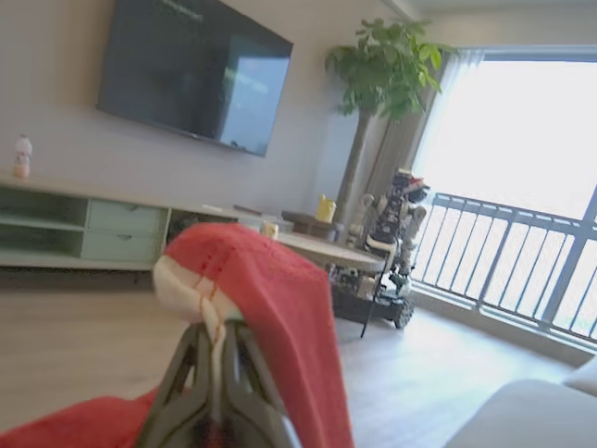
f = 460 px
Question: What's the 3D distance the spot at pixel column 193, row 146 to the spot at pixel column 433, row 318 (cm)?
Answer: Straight line: 214.9 cm.

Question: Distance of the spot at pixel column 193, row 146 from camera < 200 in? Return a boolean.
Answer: True

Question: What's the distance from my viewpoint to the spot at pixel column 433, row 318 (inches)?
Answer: 139.0 in.

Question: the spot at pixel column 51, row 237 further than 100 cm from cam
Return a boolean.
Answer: True

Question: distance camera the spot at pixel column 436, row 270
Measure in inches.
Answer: That's 150.6 in.

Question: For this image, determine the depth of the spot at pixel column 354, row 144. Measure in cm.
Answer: Around 328.0 cm.

